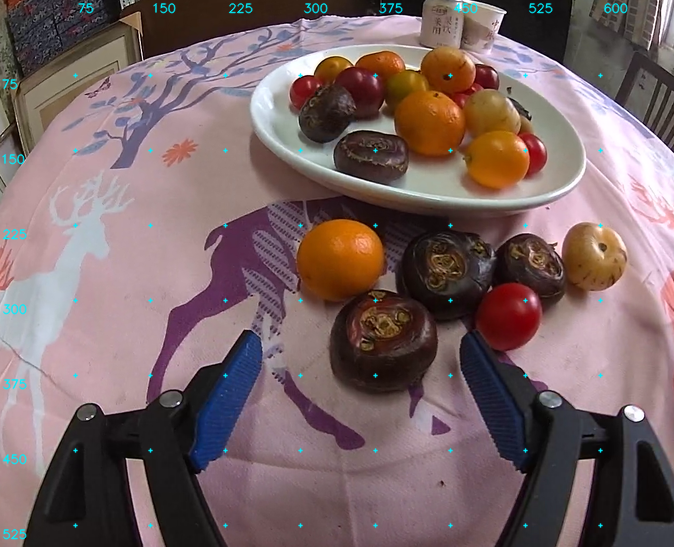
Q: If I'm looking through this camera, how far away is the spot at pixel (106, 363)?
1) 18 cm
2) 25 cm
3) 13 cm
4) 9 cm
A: 3) 13 cm
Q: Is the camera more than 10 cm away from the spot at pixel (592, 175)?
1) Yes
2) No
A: 1) Yes
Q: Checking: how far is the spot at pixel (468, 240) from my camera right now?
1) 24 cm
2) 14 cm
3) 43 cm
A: 2) 14 cm
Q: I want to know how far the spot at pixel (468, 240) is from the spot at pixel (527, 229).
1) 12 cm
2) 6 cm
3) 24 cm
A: 2) 6 cm
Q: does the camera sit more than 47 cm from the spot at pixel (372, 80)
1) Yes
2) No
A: 2) No
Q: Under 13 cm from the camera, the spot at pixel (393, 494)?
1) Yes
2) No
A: 1) Yes
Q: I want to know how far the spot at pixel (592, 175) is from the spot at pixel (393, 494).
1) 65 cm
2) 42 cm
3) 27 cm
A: 3) 27 cm
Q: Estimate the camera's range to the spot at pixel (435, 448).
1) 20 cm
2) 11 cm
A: 2) 11 cm
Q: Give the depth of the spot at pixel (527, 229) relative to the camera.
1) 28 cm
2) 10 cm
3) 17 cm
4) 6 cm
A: 3) 17 cm
